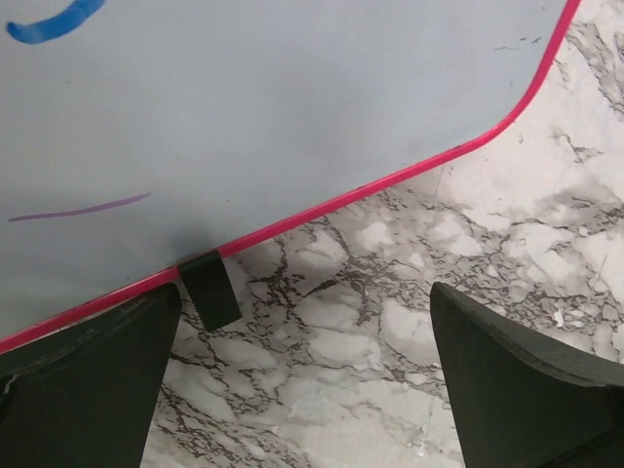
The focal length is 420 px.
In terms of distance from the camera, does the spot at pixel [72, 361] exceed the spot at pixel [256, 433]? no
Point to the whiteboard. [199, 117]
